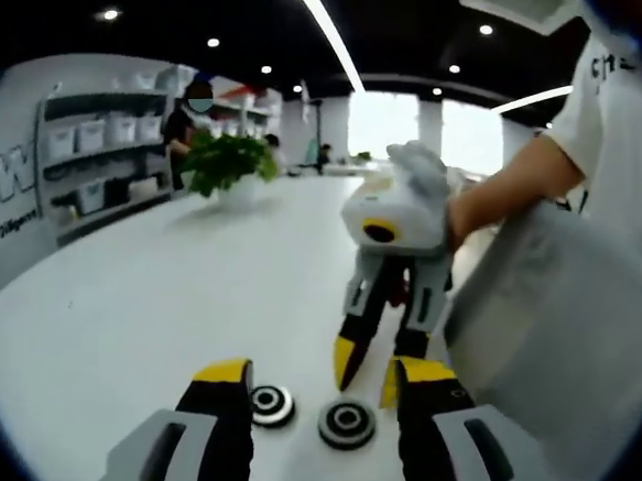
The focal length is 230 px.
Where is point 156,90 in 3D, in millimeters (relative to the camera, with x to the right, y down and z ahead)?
(-1577, -1486, 1498)

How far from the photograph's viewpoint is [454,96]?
3755 millimetres

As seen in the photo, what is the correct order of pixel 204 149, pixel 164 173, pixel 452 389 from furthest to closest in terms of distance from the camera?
pixel 164 173 → pixel 204 149 → pixel 452 389

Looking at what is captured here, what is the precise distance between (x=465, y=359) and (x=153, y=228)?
863 millimetres

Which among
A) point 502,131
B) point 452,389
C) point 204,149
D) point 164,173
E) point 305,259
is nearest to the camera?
point 452,389

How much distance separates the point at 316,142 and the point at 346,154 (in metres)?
3.14

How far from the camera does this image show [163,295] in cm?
30.3

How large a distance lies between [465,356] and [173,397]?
0.32 metres

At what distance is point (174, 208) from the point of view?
2.933ft

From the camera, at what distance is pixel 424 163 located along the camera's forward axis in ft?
0.44

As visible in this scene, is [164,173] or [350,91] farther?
[350,91]

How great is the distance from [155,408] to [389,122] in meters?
5.34

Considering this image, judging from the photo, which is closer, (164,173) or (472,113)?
(164,173)

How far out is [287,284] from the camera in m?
0.35

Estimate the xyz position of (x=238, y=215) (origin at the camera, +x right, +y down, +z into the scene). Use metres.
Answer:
(-0.272, -0.085, 0.736)

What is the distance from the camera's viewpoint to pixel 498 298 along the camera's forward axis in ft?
0.67

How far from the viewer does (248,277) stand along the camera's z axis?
14.42 inches

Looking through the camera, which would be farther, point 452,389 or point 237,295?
point 237,295

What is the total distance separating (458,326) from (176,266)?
486mm

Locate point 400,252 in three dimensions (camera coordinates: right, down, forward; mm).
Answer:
(63, 9, 178)

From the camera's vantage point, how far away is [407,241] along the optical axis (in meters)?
0.16

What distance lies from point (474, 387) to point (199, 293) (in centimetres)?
38.7

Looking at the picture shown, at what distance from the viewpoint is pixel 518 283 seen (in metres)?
0.18
